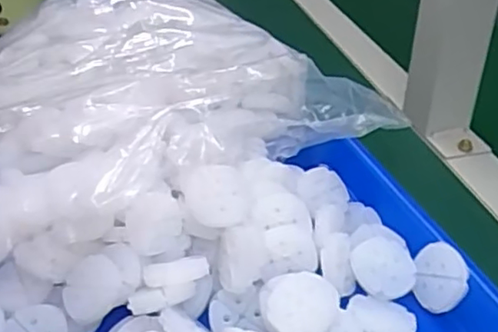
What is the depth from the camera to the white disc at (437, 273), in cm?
34.8
